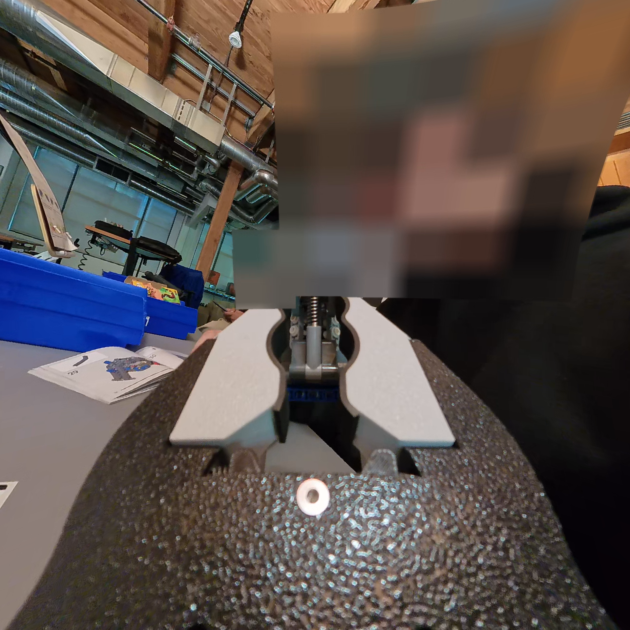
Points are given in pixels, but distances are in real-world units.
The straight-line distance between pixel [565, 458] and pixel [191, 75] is 481 centimeters.
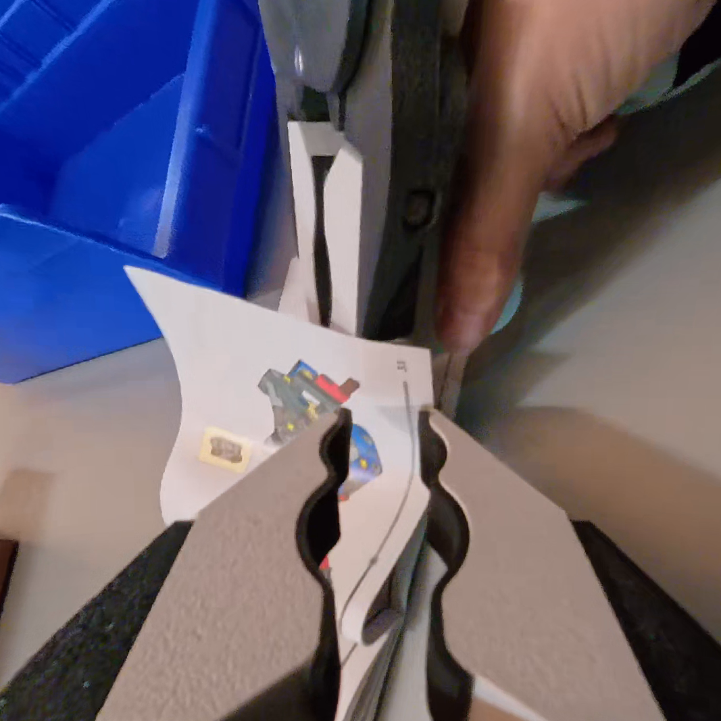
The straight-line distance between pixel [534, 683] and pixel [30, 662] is 7 centimeters.
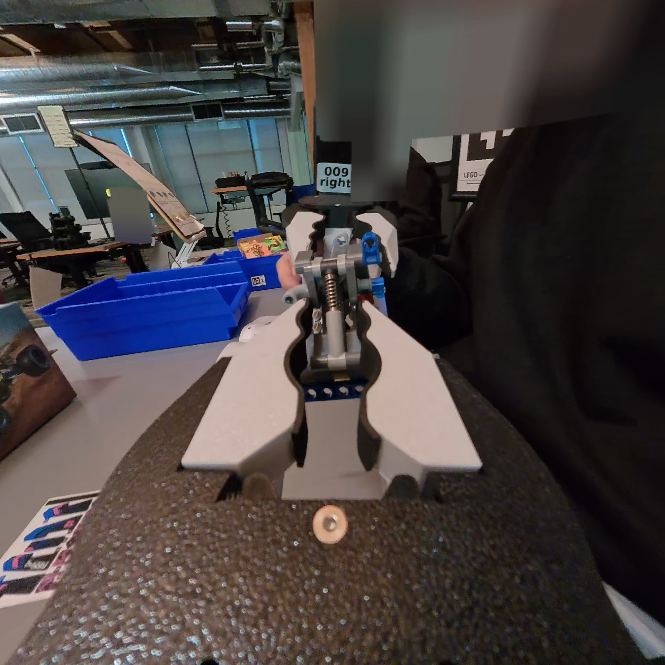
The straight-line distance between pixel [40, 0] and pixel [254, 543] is 420 centimeters.
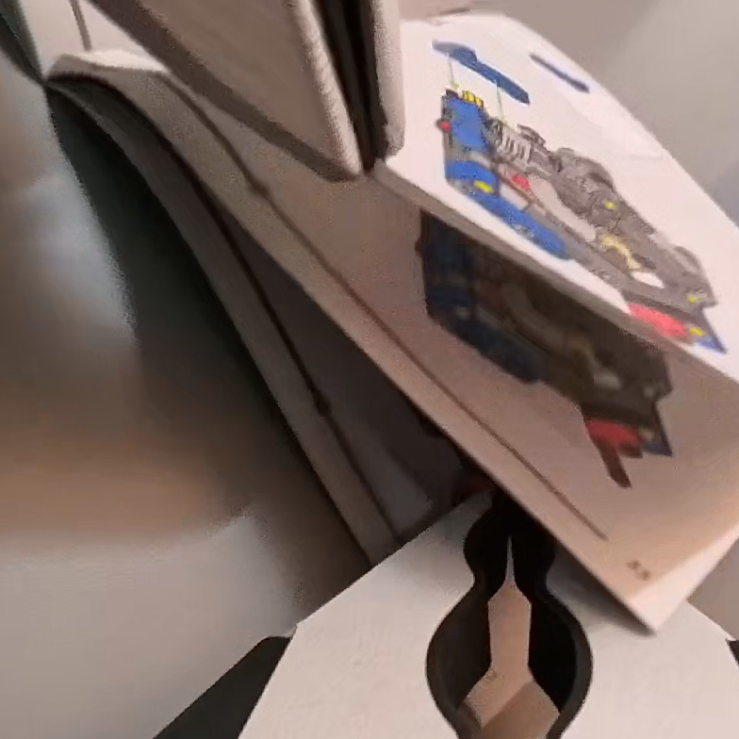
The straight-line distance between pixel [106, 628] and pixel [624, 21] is 21 centimeters.
